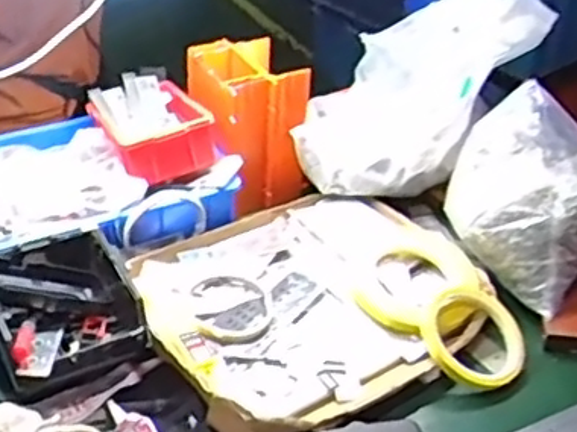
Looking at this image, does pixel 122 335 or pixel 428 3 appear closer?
pixel 122 335

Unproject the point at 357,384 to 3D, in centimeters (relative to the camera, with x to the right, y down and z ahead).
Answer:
(5.8, 14.2, 73.8)

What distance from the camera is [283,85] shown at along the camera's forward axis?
87.8 centimetres

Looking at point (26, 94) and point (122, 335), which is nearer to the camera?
point (122, 335)

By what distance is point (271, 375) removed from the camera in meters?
0.737

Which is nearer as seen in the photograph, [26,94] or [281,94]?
[281,94]

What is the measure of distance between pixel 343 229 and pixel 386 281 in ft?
0.332

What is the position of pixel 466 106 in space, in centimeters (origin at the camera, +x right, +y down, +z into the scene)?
(17.6, -10.8, 87.0)

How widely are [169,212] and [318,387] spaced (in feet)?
0.765

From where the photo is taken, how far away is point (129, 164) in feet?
2.763

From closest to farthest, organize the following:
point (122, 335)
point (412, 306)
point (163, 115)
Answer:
1. point (122, 335)
2. point (412, 306)
3. point (163, 115)

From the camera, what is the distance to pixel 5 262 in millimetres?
738

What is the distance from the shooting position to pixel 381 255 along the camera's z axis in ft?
2.763

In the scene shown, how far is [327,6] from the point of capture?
247.8 centimetres

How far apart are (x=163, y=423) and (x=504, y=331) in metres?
0.314

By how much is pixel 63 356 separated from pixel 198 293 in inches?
5.79

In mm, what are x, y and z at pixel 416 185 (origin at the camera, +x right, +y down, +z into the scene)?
(135, -32, 922)

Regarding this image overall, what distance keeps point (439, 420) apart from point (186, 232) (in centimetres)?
30.7

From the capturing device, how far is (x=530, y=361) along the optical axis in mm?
778

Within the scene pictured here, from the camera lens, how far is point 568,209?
809mm

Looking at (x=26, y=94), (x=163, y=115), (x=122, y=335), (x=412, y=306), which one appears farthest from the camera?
(x=26, y=94)

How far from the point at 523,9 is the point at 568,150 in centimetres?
14.9

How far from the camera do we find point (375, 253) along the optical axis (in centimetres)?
85.9
